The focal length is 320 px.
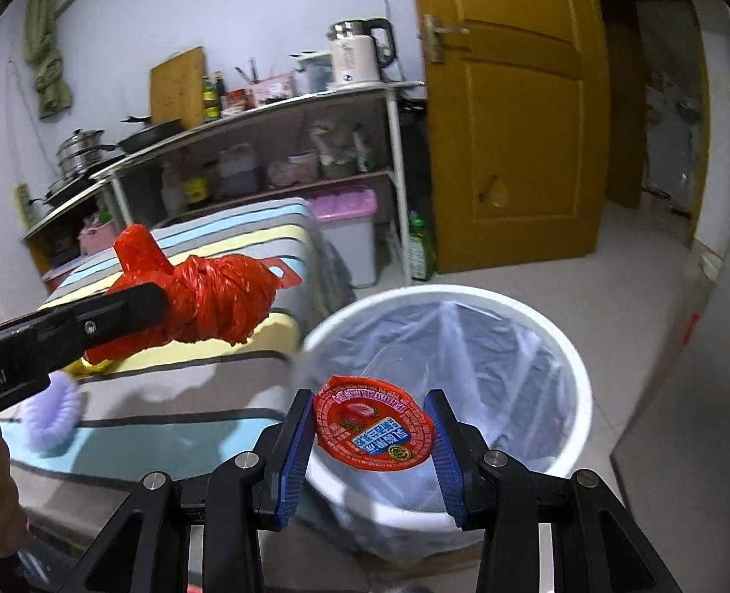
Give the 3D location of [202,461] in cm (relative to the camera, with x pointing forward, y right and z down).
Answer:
(14.5, -9.3, 9.1)

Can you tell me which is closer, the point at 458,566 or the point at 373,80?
the point at 458,566

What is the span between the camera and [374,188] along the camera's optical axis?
1313 millimetres

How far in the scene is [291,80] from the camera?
0.902 metres

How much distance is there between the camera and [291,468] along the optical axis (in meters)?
0.076

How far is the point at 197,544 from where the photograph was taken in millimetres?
97

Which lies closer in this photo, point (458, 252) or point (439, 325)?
point (439, 325)

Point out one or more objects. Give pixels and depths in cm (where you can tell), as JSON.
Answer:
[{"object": "bin", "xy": [571, 366], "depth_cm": 21.3}, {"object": "purple scrubber", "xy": [53, 407]}, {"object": "round red foil lid", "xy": [373, 424], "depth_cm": 9.9}, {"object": "yellow door", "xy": [515, 121], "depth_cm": 91.2}, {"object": "green bottle", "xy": [420, 246], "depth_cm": 112.7}]

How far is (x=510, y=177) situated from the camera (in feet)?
3.383

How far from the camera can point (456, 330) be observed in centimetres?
33.0

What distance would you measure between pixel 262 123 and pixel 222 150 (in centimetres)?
20.8

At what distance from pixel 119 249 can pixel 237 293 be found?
70 mm

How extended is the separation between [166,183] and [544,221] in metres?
1.586

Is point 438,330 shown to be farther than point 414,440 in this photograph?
Yes

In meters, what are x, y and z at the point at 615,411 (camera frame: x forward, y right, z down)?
(0.613, 0.671, 0.291)

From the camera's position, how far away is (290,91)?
2.986 ft

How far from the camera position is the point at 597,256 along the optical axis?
4.119 feet

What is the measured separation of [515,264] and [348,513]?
128.1 centimetres
